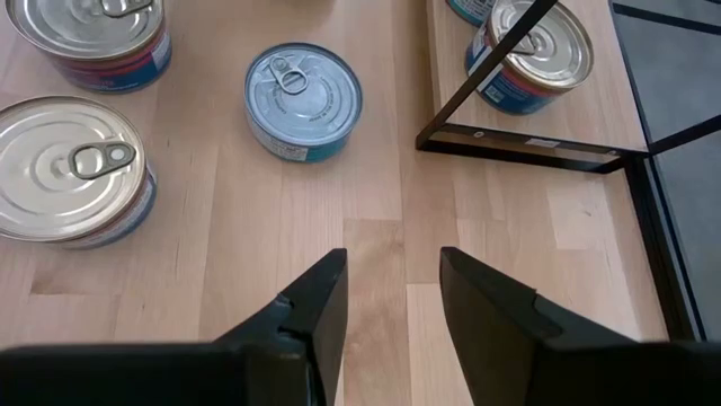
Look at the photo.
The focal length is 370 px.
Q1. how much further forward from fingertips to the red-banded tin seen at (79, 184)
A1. 9.7 centimetres

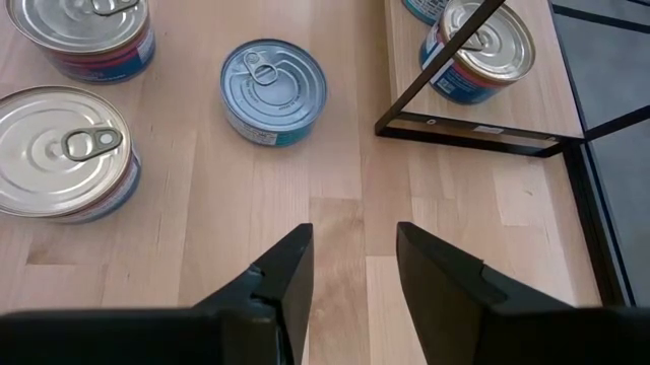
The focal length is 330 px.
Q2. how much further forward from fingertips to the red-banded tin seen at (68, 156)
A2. 10.0 centimetres

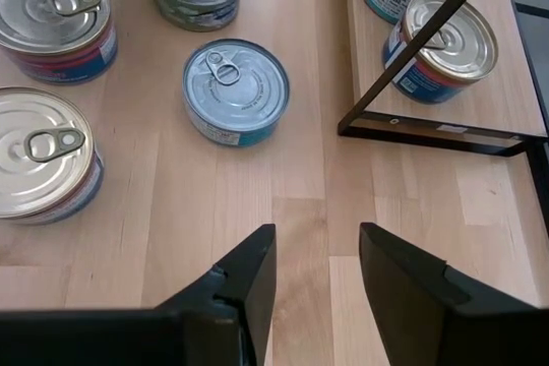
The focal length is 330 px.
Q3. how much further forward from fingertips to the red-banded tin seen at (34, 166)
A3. 9.7 centimetres

